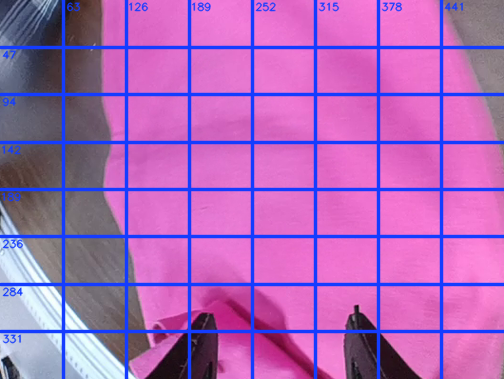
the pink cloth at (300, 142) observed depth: 18.2 cm
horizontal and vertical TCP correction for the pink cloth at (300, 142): Right by 1.2 cm, up by 2.2 cm
